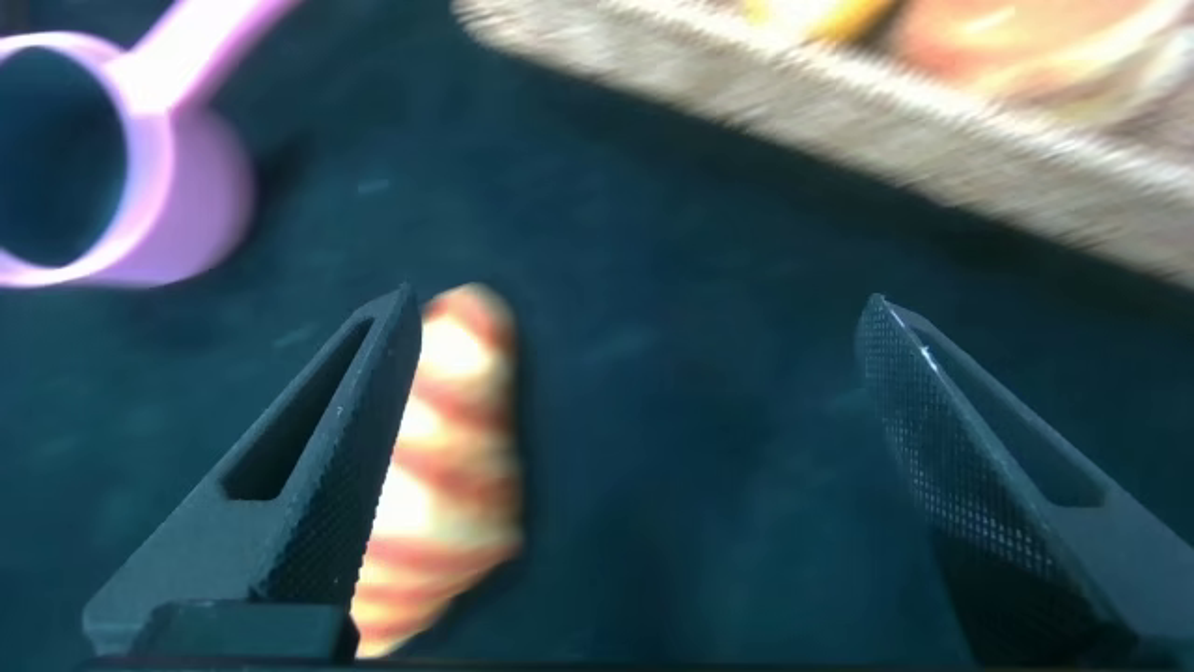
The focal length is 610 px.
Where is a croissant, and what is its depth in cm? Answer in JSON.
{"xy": [444, 529], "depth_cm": 21.5}
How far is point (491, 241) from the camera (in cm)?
25.3
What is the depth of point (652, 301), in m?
0.25
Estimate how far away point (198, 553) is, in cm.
7.0
